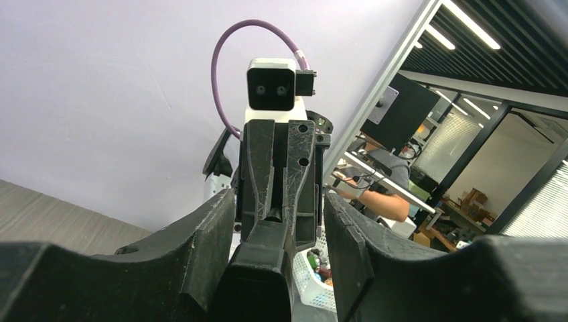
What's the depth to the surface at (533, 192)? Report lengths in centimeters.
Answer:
About 335 cm
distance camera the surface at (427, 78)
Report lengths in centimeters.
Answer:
About 556 cm
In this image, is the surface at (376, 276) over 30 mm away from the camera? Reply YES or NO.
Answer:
YES
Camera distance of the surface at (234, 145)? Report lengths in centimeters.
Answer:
About 59 cm
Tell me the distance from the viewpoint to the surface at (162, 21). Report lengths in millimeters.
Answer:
About 618 mm
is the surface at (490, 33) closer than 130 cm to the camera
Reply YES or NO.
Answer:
NO
